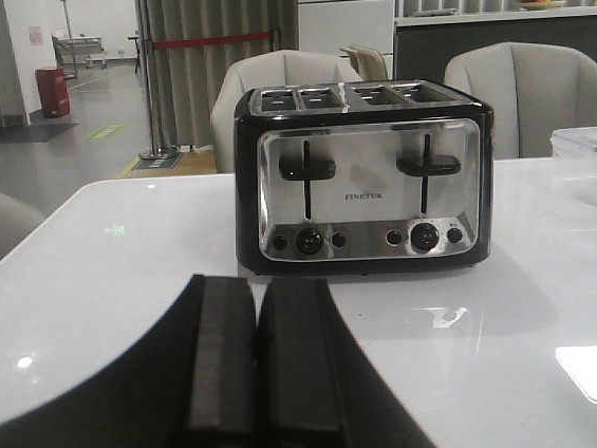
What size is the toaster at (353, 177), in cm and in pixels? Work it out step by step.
Actual size ≈ 24.9 cm
Endpoints: (235, 181), (491, 174)
Apparent size = √((491 - 235)² + (181 - 174)²) = 256 px
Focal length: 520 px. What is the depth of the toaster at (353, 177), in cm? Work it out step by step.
Distance from the camera = focal length · actual size / apparent size = 520 · 24.9 / 256 = 50.6 cm
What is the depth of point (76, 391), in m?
0.072
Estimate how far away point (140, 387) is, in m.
0.075
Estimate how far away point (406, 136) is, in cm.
49.5
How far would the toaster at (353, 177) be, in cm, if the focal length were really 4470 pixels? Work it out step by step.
Distance from the camera = focal length · actual size / apparent size = 4470 · 24.9 / 256 = 434.8 cm
